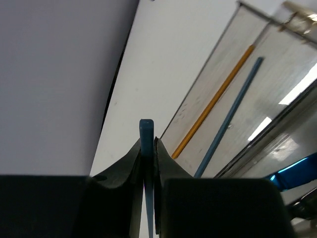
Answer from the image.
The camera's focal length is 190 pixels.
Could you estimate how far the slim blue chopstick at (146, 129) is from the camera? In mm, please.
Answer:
Looks like 103 mm.
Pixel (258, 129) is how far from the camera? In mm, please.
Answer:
208 mm.
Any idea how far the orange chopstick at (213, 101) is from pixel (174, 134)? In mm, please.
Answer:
Best guess: 84 mm.
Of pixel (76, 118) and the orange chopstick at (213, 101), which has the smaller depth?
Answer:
I'd say the orange chopstick at (213, 101).
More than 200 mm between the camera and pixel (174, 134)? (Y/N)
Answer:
Y.
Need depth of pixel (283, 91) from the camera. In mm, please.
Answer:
It's 186 mm away.
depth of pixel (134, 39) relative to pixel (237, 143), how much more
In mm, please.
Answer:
Roughly 114 mm.
